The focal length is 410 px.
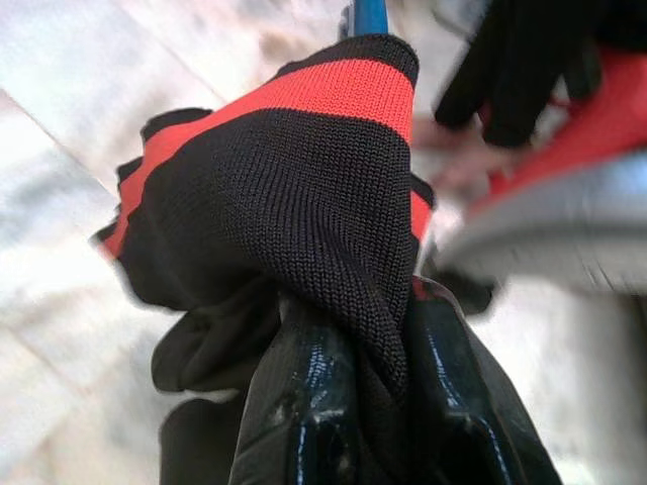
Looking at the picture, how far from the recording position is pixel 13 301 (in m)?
0.67

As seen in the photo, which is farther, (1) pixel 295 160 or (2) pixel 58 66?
(2) pixel 58 66

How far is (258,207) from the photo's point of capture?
0.07 meters

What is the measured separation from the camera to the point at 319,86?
90 mm

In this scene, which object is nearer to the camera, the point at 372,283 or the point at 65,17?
the point at 372,283

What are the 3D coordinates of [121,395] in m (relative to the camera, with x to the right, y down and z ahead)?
(-0.331, 0.248, 0.655)

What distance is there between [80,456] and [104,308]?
0.740 feet

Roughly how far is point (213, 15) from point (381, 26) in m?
1.01

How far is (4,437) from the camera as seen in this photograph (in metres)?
0.61

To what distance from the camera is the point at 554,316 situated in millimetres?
905

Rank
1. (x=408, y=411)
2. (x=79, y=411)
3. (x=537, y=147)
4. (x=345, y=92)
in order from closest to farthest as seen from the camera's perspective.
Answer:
(x=408, y=411) → (x=345, y=92) → (x=79, y=411) → (x=537, y=147)

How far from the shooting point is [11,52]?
84.0 centimetres

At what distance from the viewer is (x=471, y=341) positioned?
6.7cm

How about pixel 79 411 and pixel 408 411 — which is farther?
pixel 79 411

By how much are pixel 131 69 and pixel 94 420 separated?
700 millimetres

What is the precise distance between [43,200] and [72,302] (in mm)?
204

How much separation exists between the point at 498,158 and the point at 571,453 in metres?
0.63

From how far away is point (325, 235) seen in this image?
70 millimetres

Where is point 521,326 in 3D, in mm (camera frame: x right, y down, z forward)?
(420, 185, 884)

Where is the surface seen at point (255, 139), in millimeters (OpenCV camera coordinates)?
(-15, -21, 85)

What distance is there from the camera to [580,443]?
0.83m

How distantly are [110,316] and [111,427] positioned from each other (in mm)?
176

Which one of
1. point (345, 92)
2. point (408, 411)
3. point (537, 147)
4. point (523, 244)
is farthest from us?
point (537, 147)
